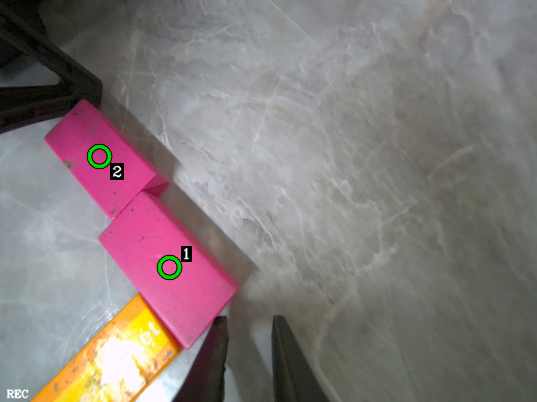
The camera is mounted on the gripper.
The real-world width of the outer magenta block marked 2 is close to 0.029 metres.
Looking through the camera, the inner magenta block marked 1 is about 0.094 metres away.
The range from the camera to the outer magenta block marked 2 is 0.109 metres.
